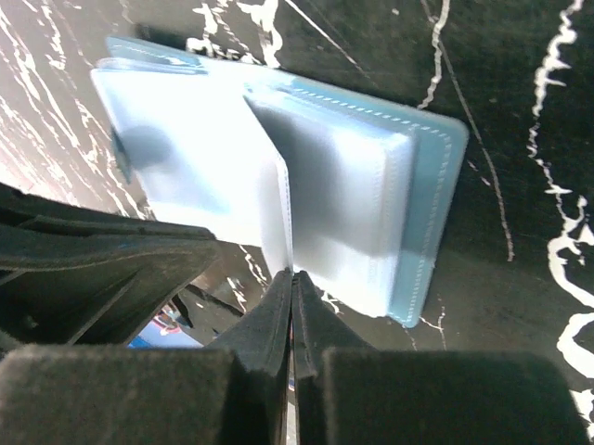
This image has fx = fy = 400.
distance camera to point (x=205, y=29) (millimetres): 148
d(point (x=582, y=22), point (x=120, y=193)) (millimetres): 323
point (x=120, y=193) camera depth (millimetres): 331
closer one (point (x=119, y=330), point (x=582, y=22)): point (x=582, y=22)
Euclidean point (x=119, y=330)–point (x=487, y=168) (millimetres): 159
